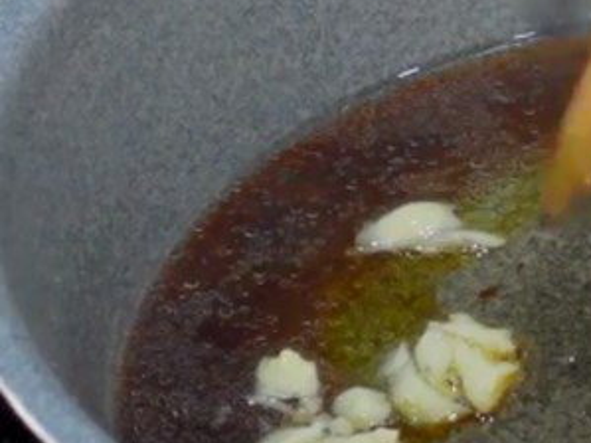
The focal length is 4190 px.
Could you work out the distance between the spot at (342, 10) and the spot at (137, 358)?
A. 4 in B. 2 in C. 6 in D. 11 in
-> A. 4 in
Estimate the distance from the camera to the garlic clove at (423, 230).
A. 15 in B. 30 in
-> B. 30 in
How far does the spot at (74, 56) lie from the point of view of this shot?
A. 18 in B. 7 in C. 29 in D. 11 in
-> C. 29 in
